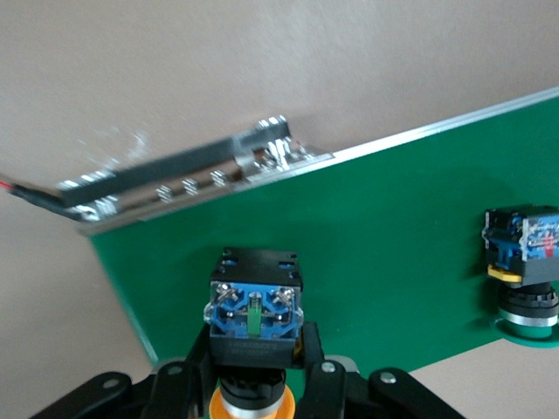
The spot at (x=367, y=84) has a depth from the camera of 23.5 cm.
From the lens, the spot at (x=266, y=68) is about 22.1 cm away.
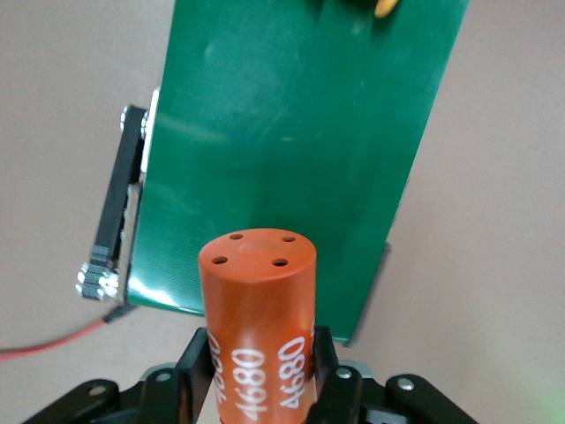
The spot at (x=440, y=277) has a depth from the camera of 30.1 cm.
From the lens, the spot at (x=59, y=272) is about 27.3 cm away.
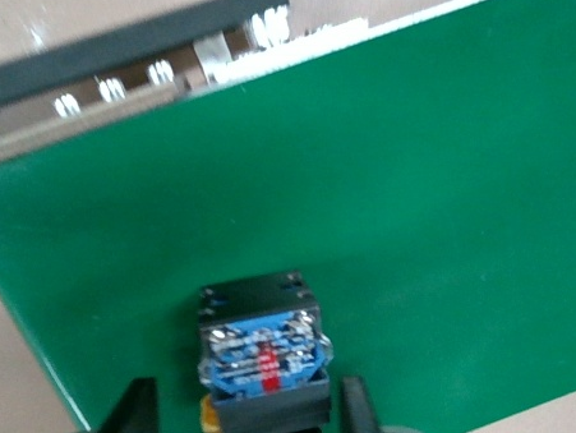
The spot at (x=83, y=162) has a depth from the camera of 14.1 cm.
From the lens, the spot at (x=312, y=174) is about 15.0 cm away.
